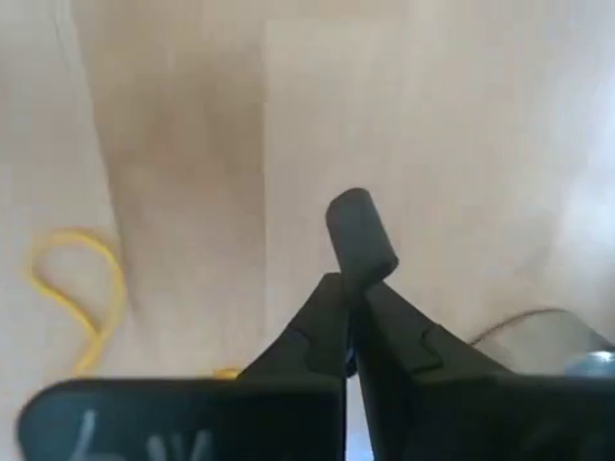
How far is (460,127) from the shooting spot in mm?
160

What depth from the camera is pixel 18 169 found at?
0.369 ft

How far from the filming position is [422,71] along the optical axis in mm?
144

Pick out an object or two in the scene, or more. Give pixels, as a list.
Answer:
- small dark rubber band (361, 236)

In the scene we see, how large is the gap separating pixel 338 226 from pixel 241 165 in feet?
0.164

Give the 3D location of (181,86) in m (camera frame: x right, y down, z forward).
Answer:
(-0.036, -0.042, 0.119)

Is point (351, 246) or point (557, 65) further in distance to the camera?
point (557, 65)

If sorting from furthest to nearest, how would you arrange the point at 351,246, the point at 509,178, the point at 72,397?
the point at 509,178 > the point at 351,246 > the point at 72,397

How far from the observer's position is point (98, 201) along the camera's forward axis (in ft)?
0.405

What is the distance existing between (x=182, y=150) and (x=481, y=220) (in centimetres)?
13.0

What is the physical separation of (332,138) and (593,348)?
0.181m

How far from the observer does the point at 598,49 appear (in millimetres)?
168

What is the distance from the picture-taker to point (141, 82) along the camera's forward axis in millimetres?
115

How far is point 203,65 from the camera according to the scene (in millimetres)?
119

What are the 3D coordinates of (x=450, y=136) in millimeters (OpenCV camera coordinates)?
(54, -36, 160)

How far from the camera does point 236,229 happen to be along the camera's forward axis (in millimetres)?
144

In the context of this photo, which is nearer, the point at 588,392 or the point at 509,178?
the point at 588,392

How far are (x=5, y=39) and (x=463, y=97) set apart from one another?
0.143m
